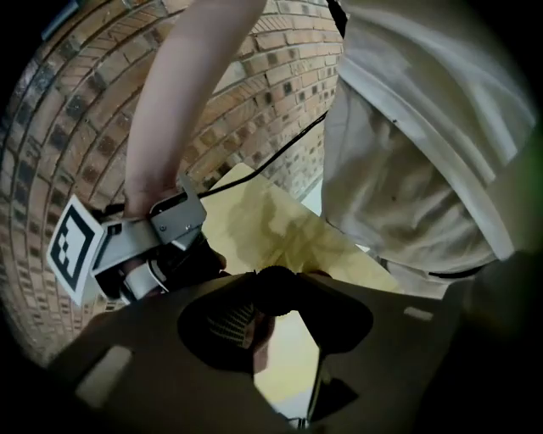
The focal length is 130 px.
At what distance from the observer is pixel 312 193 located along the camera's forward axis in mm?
1164

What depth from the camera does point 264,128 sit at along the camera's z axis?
423 millimetres

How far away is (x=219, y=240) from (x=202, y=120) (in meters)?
0.330

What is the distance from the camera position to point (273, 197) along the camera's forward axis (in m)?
0.347

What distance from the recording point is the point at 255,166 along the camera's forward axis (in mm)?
520

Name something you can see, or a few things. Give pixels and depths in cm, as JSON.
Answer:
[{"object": "dark rounded bottle", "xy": [277, 286], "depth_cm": 8.8}]

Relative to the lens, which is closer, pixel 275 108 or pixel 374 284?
pixel 374 284

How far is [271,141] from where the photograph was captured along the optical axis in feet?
1.620

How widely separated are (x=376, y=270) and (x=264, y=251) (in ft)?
0.841

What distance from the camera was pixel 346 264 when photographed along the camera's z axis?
0.787 ft

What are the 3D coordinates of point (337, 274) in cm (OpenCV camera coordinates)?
(13.4, 12.7, 23.7)

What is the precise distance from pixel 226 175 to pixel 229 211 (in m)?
0.152

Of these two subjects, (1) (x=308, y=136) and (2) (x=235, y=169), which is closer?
(2) (x=235, y=169)

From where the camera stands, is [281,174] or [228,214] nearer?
[228,214]

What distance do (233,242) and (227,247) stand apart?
0.023 metres

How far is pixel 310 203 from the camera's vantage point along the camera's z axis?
113.9 centimetres

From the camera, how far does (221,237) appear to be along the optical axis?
0.336 meters

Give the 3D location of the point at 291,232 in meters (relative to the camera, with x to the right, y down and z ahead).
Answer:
(0.043, 0.044, 0.297)
